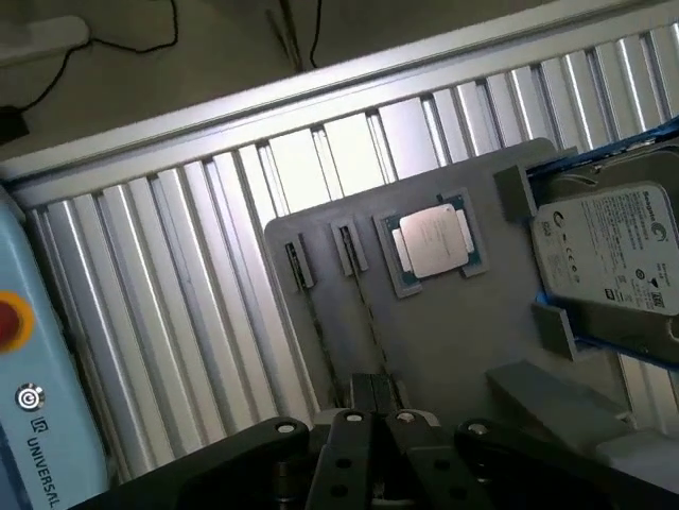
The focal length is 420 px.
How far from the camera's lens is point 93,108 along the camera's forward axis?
1.111 m

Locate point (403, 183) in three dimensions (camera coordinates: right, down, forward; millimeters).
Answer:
(44, -52, 285)

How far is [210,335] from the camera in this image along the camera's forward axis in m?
0.293

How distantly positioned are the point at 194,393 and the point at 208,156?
0.167m

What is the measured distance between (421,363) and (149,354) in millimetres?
193

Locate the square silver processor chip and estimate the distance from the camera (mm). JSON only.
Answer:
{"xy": [432, 239], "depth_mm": 273}

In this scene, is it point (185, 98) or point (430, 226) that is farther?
point (185, 98)

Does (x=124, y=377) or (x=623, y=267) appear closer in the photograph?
(x=623, y=267)

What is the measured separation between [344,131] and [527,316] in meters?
0.181

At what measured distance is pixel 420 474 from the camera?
8.0cm

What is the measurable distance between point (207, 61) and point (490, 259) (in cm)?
107.6

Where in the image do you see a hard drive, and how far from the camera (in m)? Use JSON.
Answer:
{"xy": [610, 243], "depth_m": 0.205}

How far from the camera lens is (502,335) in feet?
0.948

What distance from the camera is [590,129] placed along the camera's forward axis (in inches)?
11.57

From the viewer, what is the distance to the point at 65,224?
28.8 centimetres

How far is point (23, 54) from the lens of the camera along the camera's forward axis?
3.586 feet

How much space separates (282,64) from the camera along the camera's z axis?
1102 mm

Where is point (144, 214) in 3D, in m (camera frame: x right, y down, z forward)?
(-0.135, -0.032, 0.290)

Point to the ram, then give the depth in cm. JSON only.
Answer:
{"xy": [363, 313], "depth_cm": 28.7}

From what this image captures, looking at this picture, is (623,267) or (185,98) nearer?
(623,267)

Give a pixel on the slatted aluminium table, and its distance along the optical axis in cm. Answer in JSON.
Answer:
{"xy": [213, 287], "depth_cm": 29.3}
